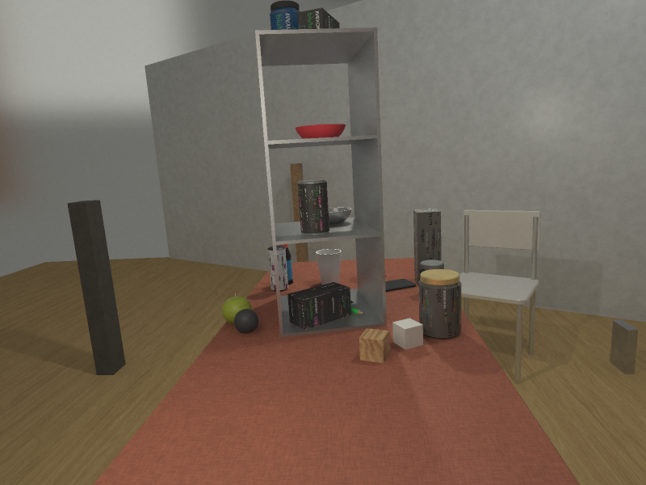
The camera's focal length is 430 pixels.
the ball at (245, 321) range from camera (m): 0.964
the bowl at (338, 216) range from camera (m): 1.093
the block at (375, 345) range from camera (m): 0.810
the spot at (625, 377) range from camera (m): 2.217
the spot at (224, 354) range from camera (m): 0.890
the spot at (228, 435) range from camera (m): 0.622
